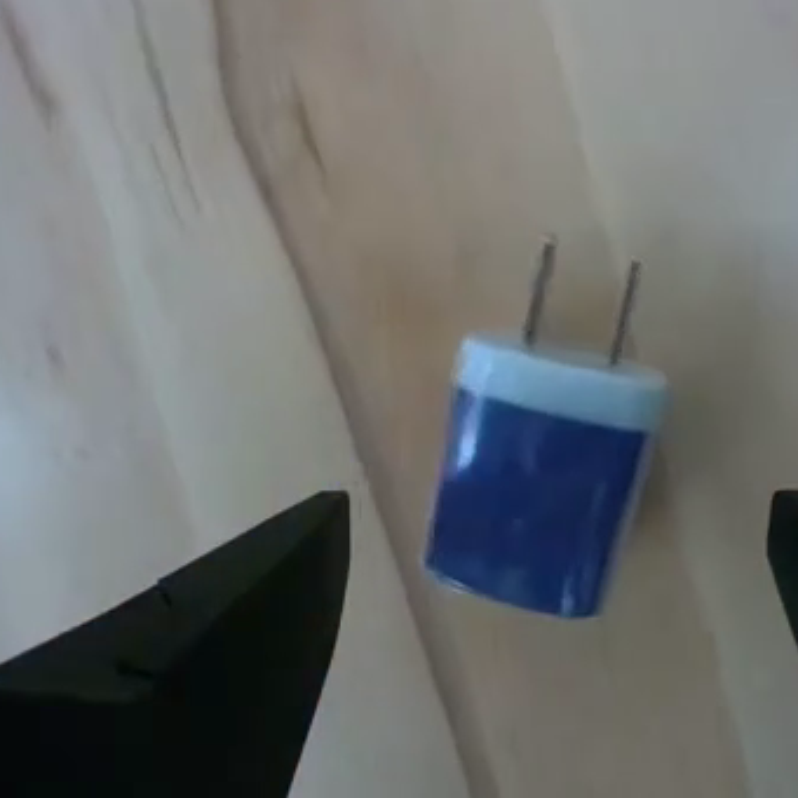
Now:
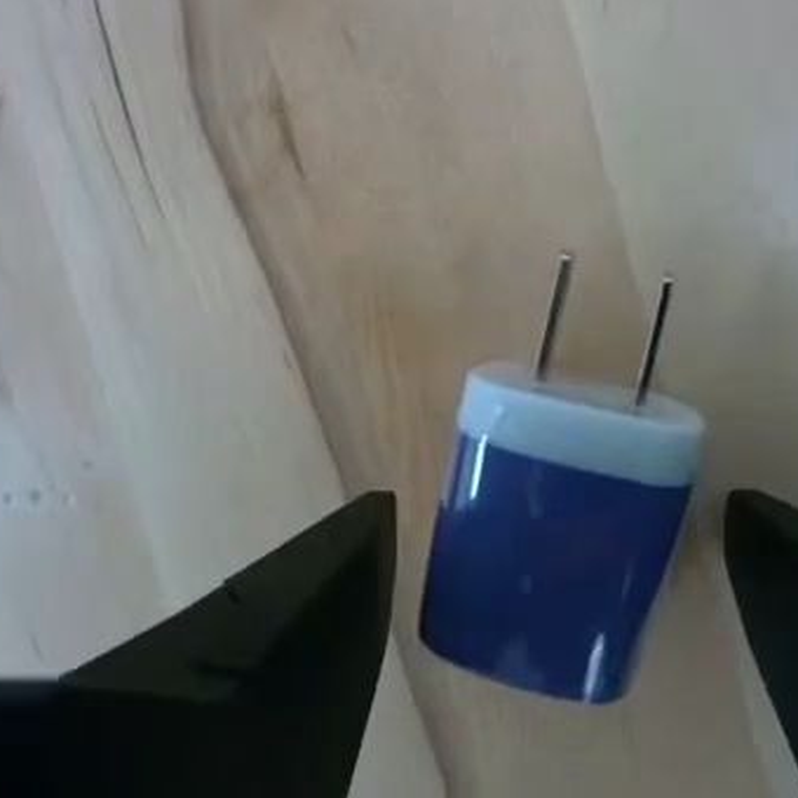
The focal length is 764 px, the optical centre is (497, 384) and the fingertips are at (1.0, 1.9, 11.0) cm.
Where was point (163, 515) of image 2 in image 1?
[197, 474]
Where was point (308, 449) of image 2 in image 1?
[326, 413]
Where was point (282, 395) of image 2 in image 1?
[304, 364]
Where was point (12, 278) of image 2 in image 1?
[66, 262]
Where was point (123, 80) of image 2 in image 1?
[164, 89]
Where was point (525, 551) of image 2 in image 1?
[517, 488]
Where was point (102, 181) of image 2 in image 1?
[145, 174]
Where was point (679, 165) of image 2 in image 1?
[650, 164]
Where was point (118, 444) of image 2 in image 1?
[159, 410]
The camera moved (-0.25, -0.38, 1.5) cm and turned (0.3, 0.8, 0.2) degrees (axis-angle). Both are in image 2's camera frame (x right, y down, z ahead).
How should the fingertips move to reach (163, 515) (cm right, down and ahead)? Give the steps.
Match in image 1: (197, 474)
Lens distortion: small
With the camera's turn undone = (197, 474) rotated by (-0.3, -0.8, -0.2) degrees = (185, 480)
Disparity in y = 480 - 515 = -35 px
Pixels from centre = 480 - 384 = 96 px
Depth = (focal length × move down - pixels from centre × move ahead) / disparity = (764 × (-0.38) - 96 × 1.5) / (-35) = (-290.32 - 144) / (-35) = -434.32 / (-35) = 12.4 cm
Right of the camera = (x - centre x) × depth / focal length = (163 - 497) × 12.4 / 764 = -5.4 cm
Down from the camera = (y - centre y) × depth / focal length = (515 - 384) × 12.4 / 764 = 2.1 cm
From the fingertips = (right, down, depth) - fingertips = (-5.4, 2.1, 12.4) - (1.0, 1.9, 11.0) = (-6.4, 0.2, 1.4) cm
Would the fingertips close on that exact spot? no
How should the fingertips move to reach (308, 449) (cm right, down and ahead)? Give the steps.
Match in image 1: (326, 413)
Lens distortion: small
With the camera's turn undone = (326, 413) rotated by (-0.3, -0.8, -0.2) degrees = (315, 418)
Disparity in y = 418 - 449 = -31 px
Pixels from centre = 418 - 384 = 34 px
Depth = (focal length × move down - pixels from centre × move ahead) / disparity = (764 × (-0.38) - 34 × 1.5) / (-31) = (-290.32 - 51) / (-31) = -341.32 / (-31) = 11.0 cm
Right of the camera = (x - centre x) × depth / focal length = (308 - 497) × 11.0 / 764 = -2.7 cm
Down from the camera = (y - centre y) × depth / focal length = (449 - 384) × 11.0 / 764 = 0.9 cm
From the fingertips = (right, down, depth) - fingertips = (-2.7, 0.9, 11.0) - (1.0, 1.9, 11.0) = (-3.7, -1.0, 0.0) cm
Would the fingertips close on that exact spot? maybe
